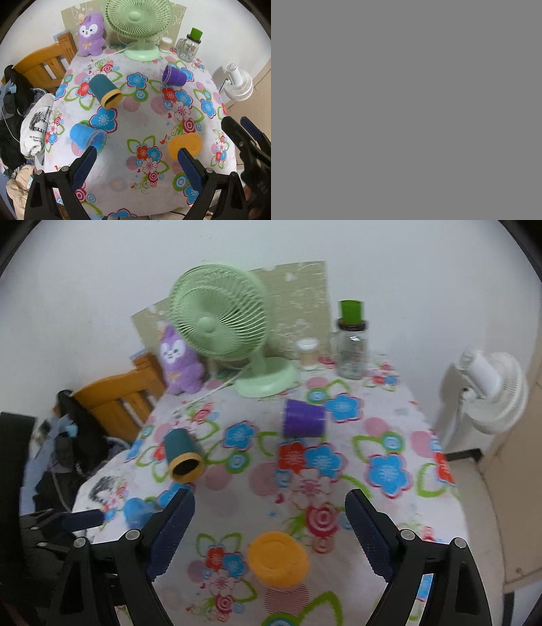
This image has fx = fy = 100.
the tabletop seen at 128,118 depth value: 11.7 inches
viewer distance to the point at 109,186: 8.7 inches
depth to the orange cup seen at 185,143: 8.0 inches
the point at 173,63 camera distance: 16.2 inches
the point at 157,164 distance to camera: 9.9 inches
